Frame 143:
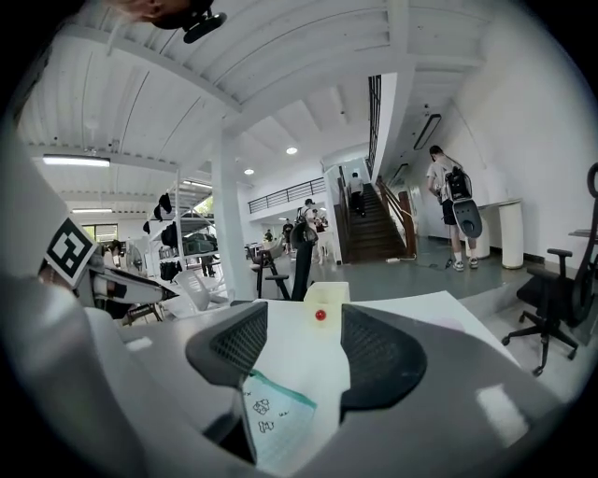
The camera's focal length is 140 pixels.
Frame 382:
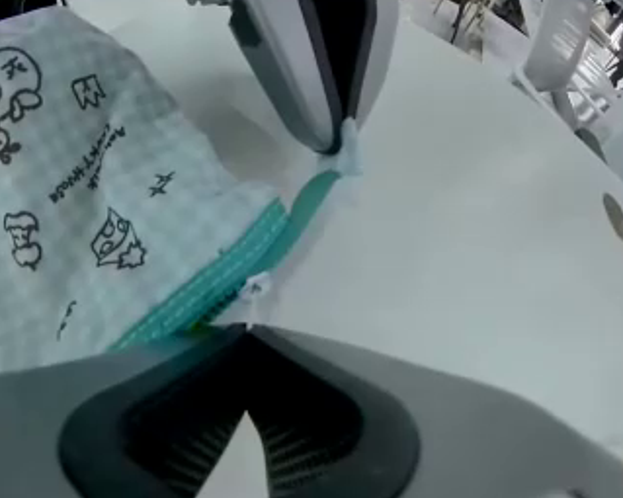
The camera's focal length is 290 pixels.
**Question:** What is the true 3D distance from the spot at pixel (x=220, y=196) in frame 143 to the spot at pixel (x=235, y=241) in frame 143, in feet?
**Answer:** 1.9 ft.

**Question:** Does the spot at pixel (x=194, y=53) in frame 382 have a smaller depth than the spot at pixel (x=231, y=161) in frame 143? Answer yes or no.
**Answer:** Yes.

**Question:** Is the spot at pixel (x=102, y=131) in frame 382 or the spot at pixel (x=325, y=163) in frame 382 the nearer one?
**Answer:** The spot at pixel (x=102, y=131) in frame 382.

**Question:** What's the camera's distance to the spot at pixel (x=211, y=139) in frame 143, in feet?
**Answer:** 5.5 ft.

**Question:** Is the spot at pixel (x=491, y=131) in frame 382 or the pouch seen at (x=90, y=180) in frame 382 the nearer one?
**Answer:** The pouch seen at (x=90, y=180) in frame 382.

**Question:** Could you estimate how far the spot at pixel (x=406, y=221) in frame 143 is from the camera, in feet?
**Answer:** 7.7 ft.

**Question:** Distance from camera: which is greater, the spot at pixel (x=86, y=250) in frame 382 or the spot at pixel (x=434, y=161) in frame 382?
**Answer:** The spot at pixel (x=434, y=161) in frame 382.

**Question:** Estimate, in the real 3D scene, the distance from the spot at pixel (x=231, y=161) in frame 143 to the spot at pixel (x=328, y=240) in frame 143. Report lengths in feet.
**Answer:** 8.9 ft.

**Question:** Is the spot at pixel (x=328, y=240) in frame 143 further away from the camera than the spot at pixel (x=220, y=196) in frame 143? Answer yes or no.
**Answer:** Yes.

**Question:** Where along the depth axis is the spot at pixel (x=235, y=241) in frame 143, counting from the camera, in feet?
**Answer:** 5.2 ft.

